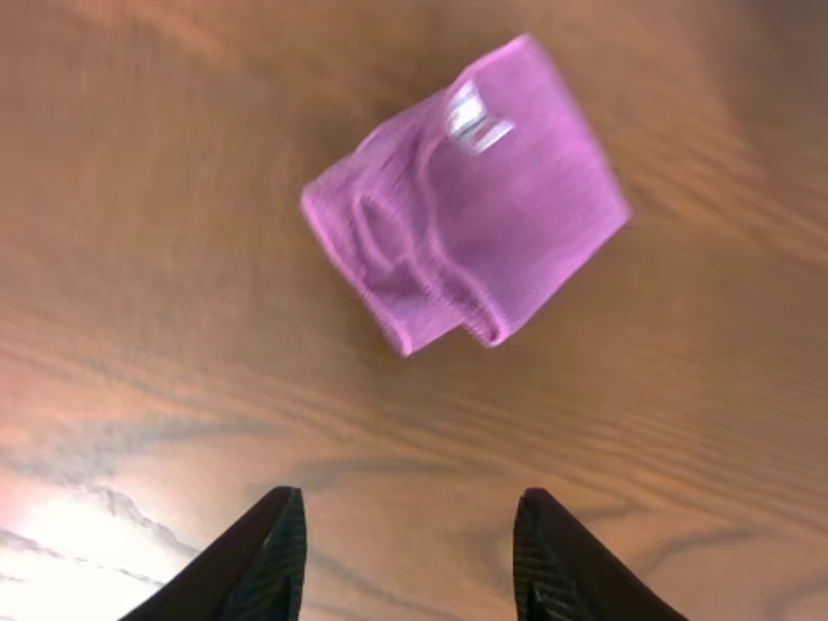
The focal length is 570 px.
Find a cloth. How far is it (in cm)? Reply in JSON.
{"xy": [468, 207], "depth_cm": 28.8}
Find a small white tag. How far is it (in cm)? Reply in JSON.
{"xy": [477, 130], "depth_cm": 28.6}
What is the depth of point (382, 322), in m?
0.30
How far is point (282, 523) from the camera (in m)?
0.08
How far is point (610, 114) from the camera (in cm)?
36.1
